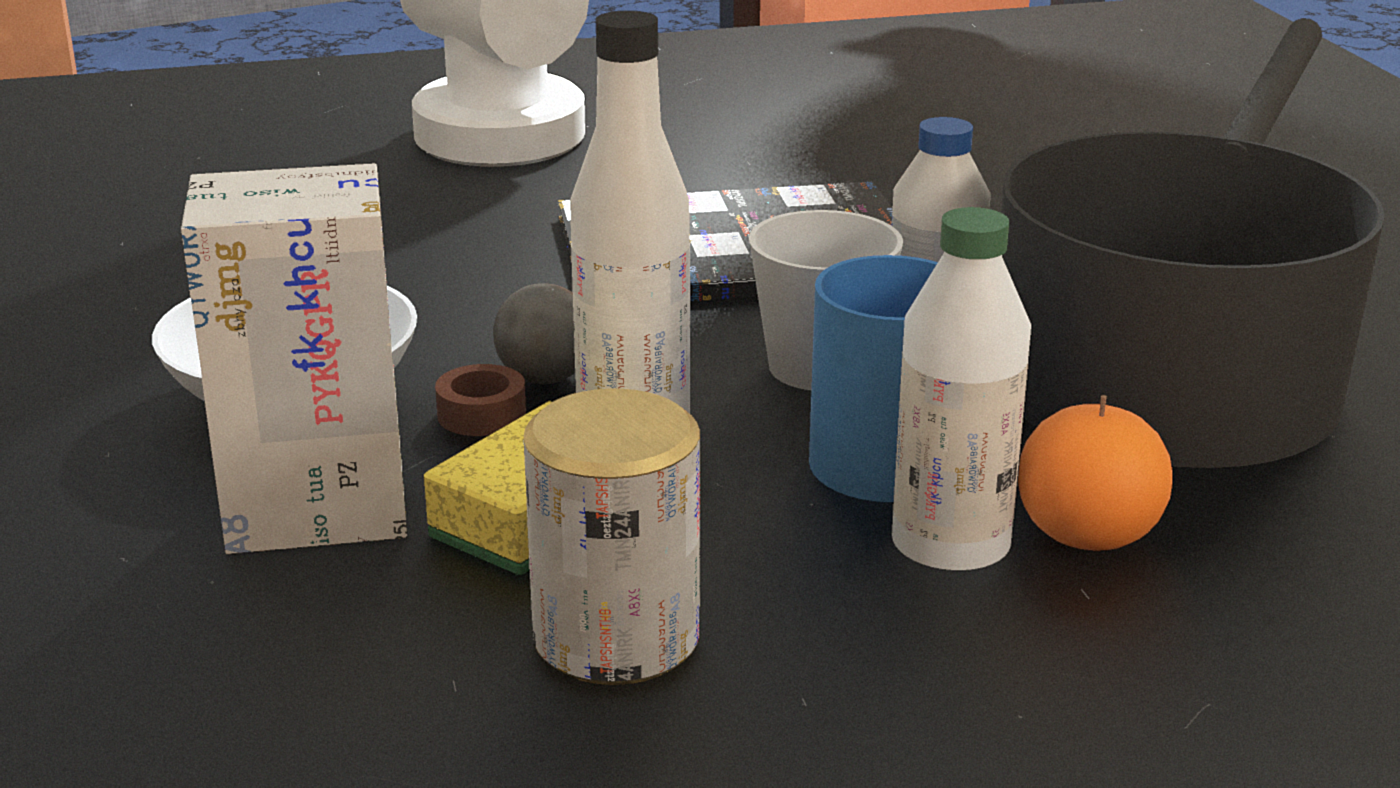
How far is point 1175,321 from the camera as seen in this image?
92.9 centimetres

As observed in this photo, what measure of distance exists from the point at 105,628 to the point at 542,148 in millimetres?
619

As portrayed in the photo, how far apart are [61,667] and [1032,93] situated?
3.168 feet

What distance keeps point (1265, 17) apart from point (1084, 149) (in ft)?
2.384

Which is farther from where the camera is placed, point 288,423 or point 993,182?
point 993,182

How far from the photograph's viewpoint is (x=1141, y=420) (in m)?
0.882

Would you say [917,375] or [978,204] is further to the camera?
[978,204]

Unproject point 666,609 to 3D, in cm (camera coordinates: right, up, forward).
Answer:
(-1.4, -9.1, 78.5)

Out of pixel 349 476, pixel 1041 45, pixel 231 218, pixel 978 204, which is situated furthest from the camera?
pixel 1041 45

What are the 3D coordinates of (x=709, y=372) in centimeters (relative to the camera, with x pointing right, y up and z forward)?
(0.5, 1.2, 106.3)

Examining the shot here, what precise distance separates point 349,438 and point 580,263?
145 mm

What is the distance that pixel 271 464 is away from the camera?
2.860 feet

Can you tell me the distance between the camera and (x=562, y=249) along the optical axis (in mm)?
1222

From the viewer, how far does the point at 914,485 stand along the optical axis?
869 millimetres

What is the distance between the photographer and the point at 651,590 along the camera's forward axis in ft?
2.545

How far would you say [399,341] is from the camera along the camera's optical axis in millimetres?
1003

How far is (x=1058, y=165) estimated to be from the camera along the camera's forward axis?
107.4cm
